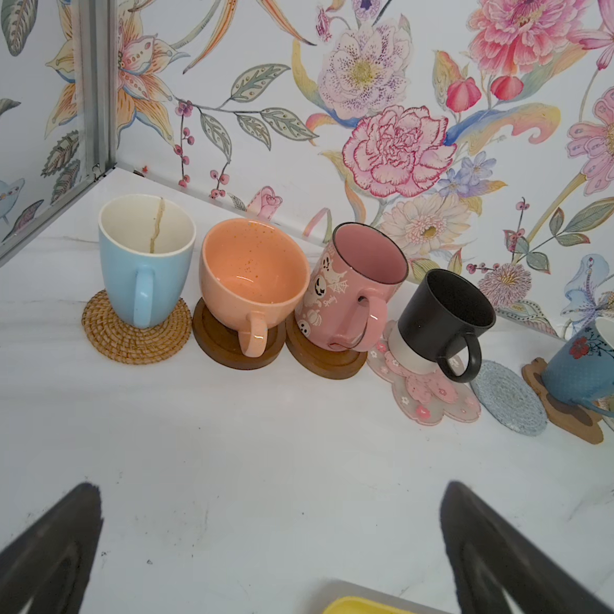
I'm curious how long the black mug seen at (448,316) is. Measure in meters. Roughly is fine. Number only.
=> 0.12
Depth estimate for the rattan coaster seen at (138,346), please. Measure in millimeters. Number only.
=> 348
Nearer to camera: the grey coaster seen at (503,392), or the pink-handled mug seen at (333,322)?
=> pink-handled mug
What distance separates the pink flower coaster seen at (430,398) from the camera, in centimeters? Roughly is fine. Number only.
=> 43
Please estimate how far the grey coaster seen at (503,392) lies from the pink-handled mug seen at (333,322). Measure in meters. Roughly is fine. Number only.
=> 0.28
